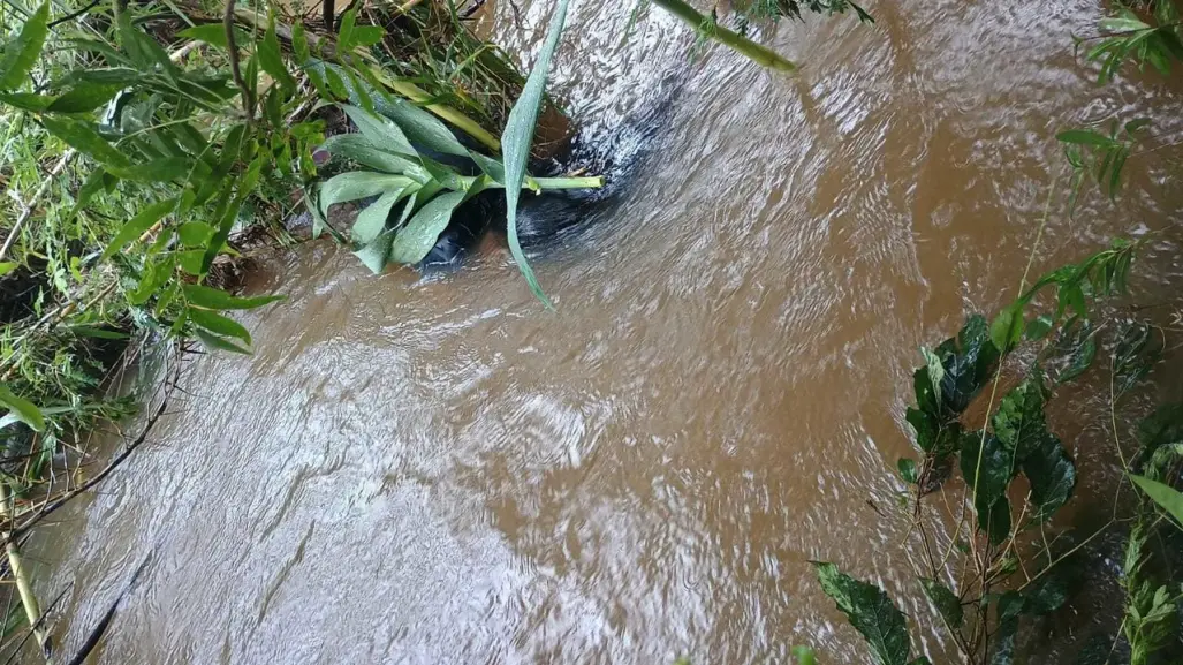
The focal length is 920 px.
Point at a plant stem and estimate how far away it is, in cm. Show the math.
Location: (545, 182)
Edge pixels: (461, 182), (603, 182)
Span in pixels = 603 − 461 = 142 px
True span ≈ 25.8 cm
Distance from the camera = focal length × true span ÷ span in pixels = 920 × 25.8 ÷ 142 = 167.2 cm
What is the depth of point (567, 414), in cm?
151.6
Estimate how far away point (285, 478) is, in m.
1.755
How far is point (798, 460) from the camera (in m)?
1.290
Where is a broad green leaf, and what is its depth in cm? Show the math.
Location: (988, 481)
Edge pixels: (978, 431), (999, 541)
Span in pixels = √((999 − 978)² + (541 − 431)²) = 112 px
True span ≈ 12.6 cm
Distance from the camera = focal length × true span ÷ span in pixels = 920 × 12.6 ÷ 112 = 103.5 cm
